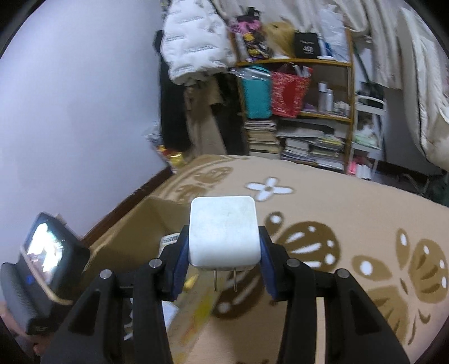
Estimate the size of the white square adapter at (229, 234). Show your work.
True span ≈ 4.2 cm
Edge pixels: (188, 236), (259, 234)
Span in pixels = √((259 - 188)² + (236 - 234)²) = 71 px
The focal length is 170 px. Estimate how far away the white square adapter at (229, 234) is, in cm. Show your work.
Distance from the camera = focal length · true span / span in pixels = 170 · 4.2 / 71 = 10.1 cm
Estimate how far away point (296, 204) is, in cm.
33.7
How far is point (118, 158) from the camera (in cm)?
99.6
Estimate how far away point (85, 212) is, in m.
0.850
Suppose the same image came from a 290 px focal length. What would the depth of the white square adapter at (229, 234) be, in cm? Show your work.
Distance from the camera = focal length · true span / span in pixels = 290 · 4.2 / 71 = 17.2 cm
